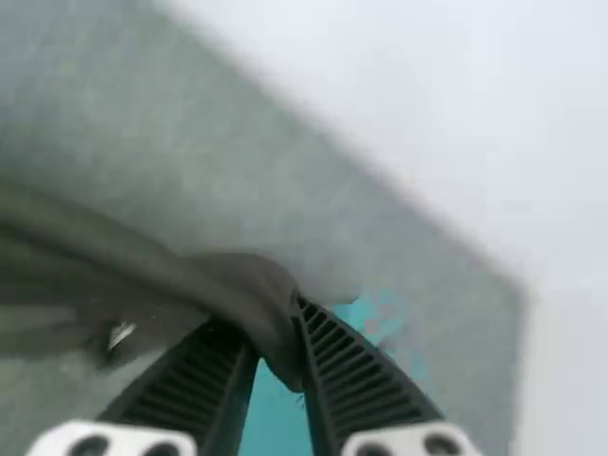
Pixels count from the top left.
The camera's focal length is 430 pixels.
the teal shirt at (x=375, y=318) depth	47.2 centimetres
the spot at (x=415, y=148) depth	50.3 centimetres
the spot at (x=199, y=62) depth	45.6 centimetres
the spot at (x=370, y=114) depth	48.7 centimetres
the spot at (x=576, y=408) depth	52.3 centimetres
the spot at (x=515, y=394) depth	56.1 centimetres
